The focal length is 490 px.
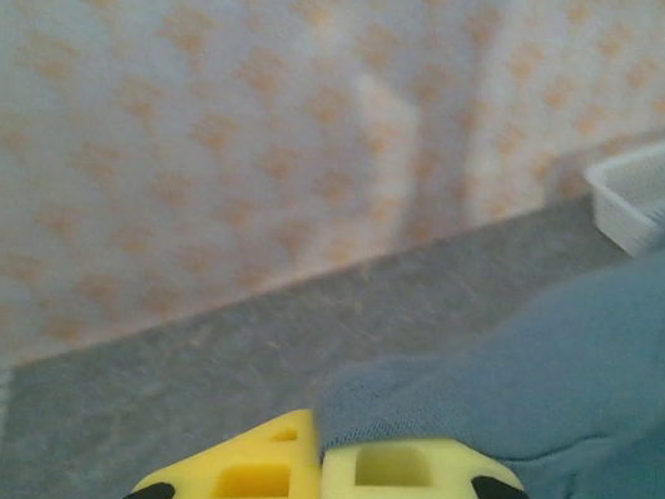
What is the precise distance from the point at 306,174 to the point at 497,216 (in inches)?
14.59

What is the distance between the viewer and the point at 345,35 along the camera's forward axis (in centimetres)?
56.7

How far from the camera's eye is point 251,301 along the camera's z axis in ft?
2.51

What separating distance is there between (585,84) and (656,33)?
11.5 cm

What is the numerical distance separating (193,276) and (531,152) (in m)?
0.56

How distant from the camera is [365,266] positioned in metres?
0.80

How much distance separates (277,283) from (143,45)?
40.5 centimetres

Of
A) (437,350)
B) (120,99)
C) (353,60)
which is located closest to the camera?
(120,99)

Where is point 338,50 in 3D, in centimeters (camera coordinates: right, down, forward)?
(0.7, -23.5, 57.7)

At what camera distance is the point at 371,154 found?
68.8cm

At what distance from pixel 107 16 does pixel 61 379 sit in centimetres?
48.9

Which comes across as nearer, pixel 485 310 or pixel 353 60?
pixel 353 60

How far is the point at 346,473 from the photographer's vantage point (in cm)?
6.6

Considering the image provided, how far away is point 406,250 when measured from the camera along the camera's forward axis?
823mm

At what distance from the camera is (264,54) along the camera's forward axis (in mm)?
551

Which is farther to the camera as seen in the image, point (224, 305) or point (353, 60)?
point (224, 305)

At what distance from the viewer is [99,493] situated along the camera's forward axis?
1.858 feet

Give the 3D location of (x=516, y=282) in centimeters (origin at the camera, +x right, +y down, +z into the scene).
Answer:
(27.9, 5.0, 75.6)

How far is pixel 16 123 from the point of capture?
51.2 centimetres

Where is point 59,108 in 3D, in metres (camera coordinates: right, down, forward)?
(-0.295, -0.152, 0.517)

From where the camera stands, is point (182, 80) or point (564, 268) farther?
point (564, 268)

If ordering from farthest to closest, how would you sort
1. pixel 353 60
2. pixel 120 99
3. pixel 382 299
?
pixel 382 299
pixel 353 60
pixel 120 99

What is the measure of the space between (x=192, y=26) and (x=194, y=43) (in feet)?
0.06
